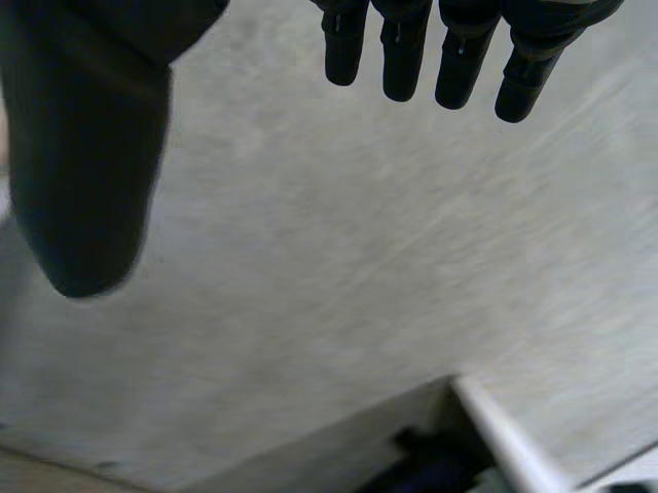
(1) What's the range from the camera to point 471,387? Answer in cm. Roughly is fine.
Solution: 106 cm
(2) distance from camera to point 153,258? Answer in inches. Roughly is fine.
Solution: 28 in
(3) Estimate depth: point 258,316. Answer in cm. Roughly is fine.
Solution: 83 cm
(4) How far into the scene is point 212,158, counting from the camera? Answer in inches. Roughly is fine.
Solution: 25 in
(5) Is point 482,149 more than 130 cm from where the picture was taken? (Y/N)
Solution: N
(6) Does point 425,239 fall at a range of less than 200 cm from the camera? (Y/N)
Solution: Y
